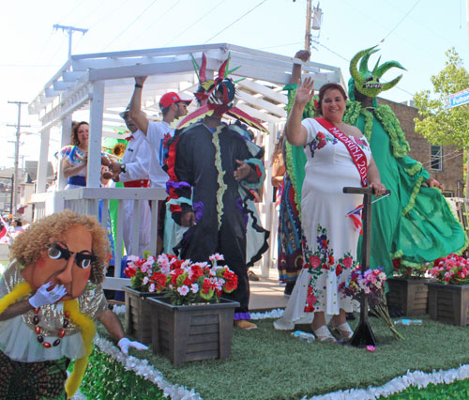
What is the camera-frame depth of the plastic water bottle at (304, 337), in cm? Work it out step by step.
Edges: (291, 332), (314, 340)
Actual span across the view ~ 15.9 cm
Span in pixels = sqrt((314 - 291)**2 + (340 - 332)**2) = 24 px
Focal length ~ 500 px
Distance from the camera = focal length * actual span / span in pixels = 500 * 15.9 / 24 = 331.2 cm
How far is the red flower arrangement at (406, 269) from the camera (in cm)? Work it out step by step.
Edges: (392, 264), (426, 272)
Actual span across the view ~ 30.1 cm
Span in pixels = sqrt((426 - 392)**2 + (272 - 264)**2) = 35 px
Distance from the camera = focal length * actual span / span in pixels = 500 * 30.1 / 35 = 430.0 cm
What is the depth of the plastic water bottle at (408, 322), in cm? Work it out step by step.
Edges: (394, 321), (422, 323)
Actual span across the view ~ 22.1 cm
Span in pixels = sqrt((422 - 394)**2 + (323 - 321)**2) = 28 px
Distance from the camera = focal length * actual span / span in pixels = 500 * 22.1 / 28 = 394.6 cm
